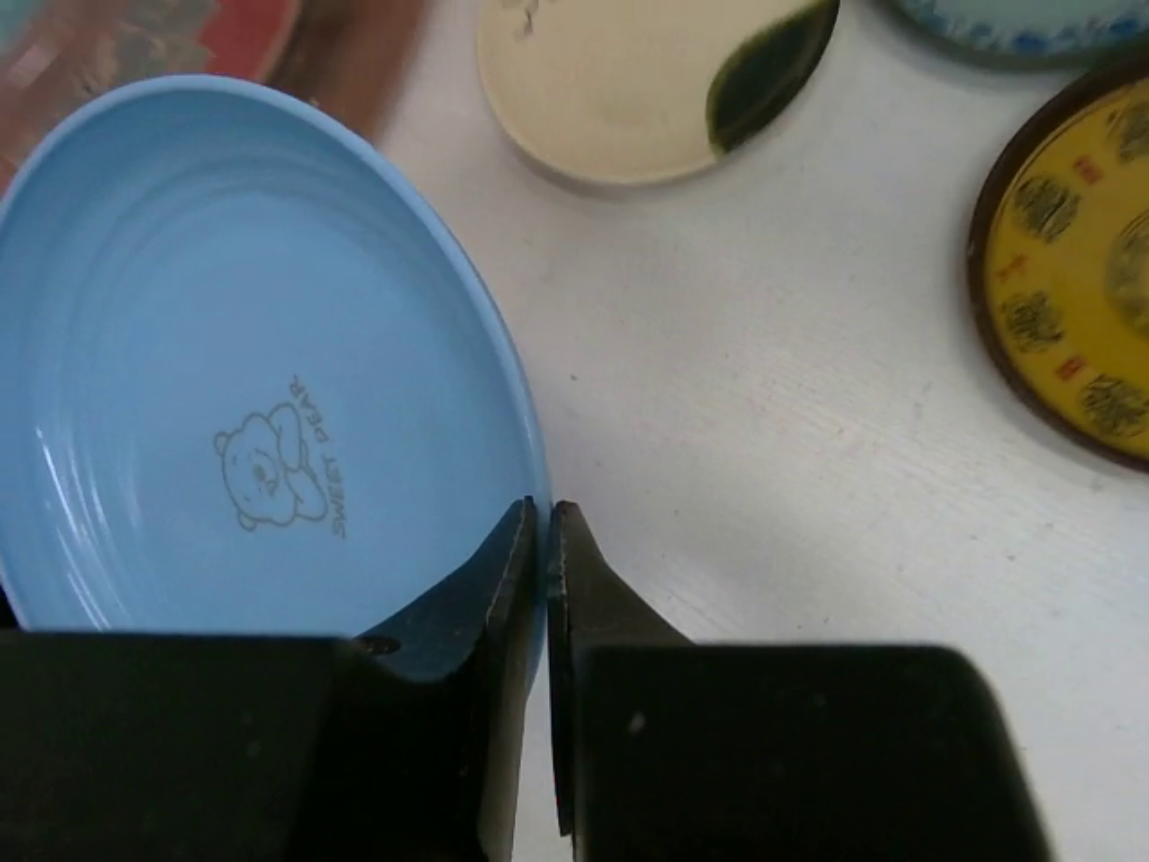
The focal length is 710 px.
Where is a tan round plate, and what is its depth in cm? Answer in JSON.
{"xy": [616, 90], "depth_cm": 30.2}
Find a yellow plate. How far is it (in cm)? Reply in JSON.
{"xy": [1060, 241], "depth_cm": 25.2}
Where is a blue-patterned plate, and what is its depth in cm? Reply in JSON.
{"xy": [1024, 31], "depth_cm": 25.8}
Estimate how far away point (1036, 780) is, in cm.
24.7
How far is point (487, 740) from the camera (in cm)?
6.3
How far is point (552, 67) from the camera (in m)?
0.31
